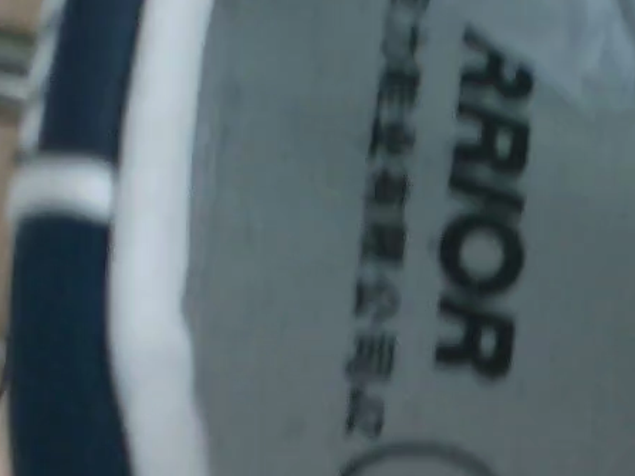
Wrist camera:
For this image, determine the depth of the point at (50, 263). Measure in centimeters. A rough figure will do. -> roughly 8 centimeters
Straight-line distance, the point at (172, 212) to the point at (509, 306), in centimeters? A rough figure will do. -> roughly 5 centimeters
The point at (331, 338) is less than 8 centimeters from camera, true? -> nope
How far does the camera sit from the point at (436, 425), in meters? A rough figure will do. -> roughly 0.13 meters
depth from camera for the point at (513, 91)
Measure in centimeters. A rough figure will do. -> roughly 13 centimeters
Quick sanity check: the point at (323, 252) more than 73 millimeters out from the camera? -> yep
